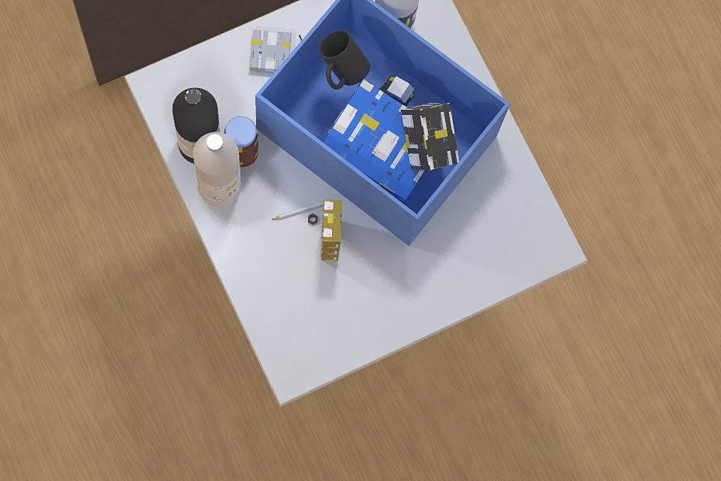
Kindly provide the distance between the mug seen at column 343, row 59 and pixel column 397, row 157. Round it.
0.2 m
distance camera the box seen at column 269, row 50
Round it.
3.7 m
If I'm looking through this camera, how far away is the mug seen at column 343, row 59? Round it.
3.5 m
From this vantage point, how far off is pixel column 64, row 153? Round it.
4.6 m
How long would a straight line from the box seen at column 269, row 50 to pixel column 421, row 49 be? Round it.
0.3 m
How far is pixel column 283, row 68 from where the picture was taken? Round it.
3.5 m
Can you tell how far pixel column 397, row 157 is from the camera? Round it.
3.5 m
